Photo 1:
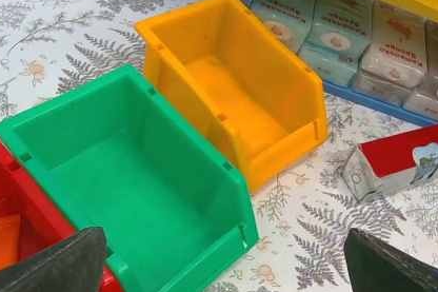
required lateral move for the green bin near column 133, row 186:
left
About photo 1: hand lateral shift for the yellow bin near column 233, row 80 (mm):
right by 3
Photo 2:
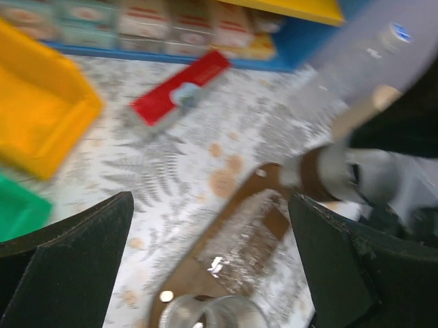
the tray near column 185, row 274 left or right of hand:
left
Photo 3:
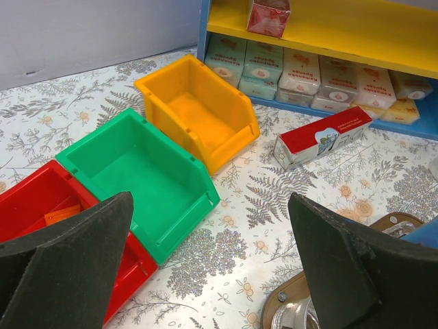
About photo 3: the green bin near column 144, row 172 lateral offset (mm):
left by 106
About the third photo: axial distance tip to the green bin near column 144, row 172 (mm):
177
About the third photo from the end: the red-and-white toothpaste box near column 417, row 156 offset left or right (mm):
right by 195
